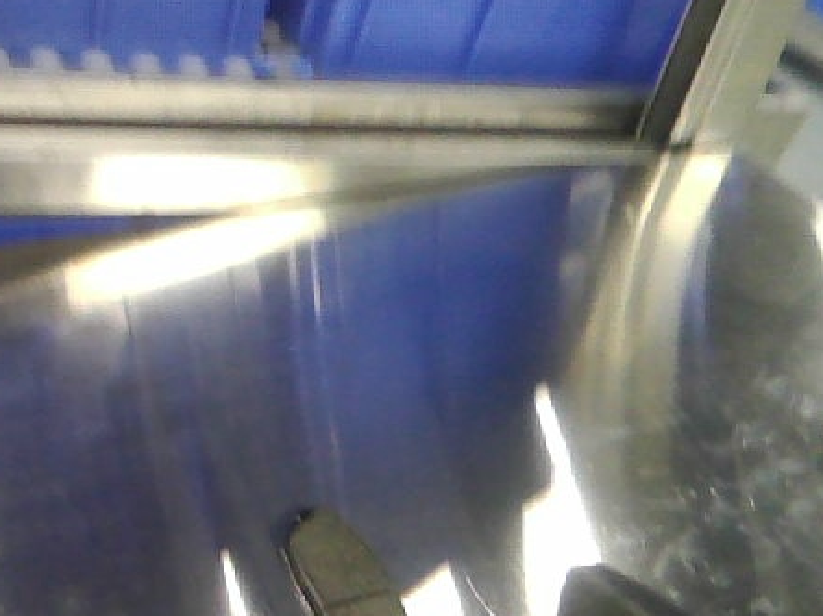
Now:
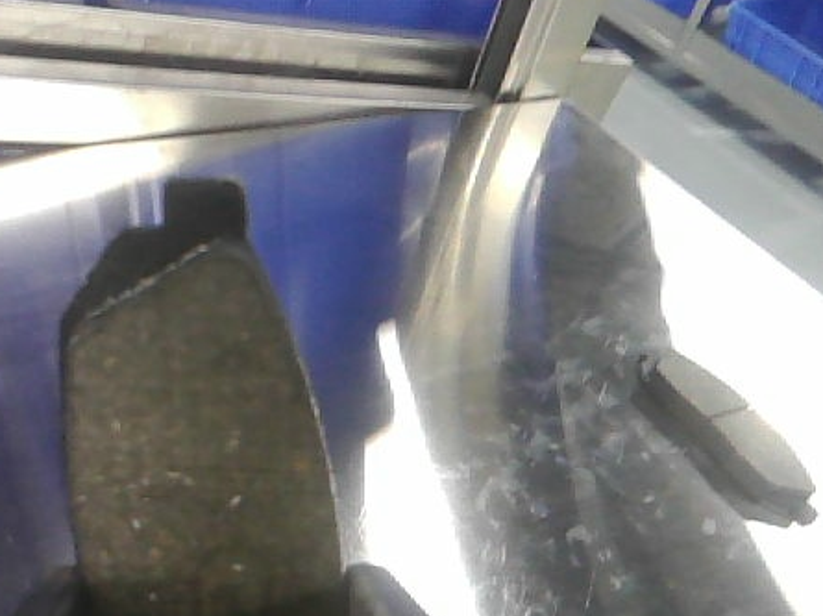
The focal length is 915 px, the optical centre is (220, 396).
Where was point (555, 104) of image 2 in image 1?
[728, 151]
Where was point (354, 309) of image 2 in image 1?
[511, 370]
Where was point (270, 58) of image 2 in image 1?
[433, 120]
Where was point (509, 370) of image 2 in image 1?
[685, 433]
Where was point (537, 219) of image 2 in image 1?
[709, 275]
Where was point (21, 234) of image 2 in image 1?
[197, 298]
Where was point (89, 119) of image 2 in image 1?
[258, 187]
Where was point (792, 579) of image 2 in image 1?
out of view
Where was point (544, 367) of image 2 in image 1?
[723, 429]
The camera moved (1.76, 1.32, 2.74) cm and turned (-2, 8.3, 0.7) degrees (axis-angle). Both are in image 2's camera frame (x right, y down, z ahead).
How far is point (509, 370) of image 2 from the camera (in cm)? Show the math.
Match in image 1: (685, 433)
Lens distortion: small
Corrected for the turn = (685, 433) rotated by (2, -8.3, -0.7) degrees = (529, 395)
Parallax in y = 395 - 370 = 25 px
Pixels from centre = 395 - 396 = -1 px
Depth = (focal length * move down - pixels from centre * move ahead) / parallax = (915 * 1.32 - (-1) * 2.74) / 25 = (1207.8 - (-2.74)) / 25 = 1210.54 / 25 = 48.4 cm
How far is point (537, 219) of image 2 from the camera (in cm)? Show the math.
Match in image 1: (709, 275)
Lens distortion: small
Corrected for the turn = (709, 275) rotated by (2, -8.3, -0.7) degrees = (550, 246)
Parallax in y = 246 - 219 = 27 px
Pixels from centre = 246 - 396 = -150 px
Depth = (focal length * move down - pixels from centre * move ahead) / parallax = (915 * 1.32 - (-150) * 2.74) / 27 = (1207.8 - (-411)) / 27 = 1618.8 / 27 = 60.0 cm
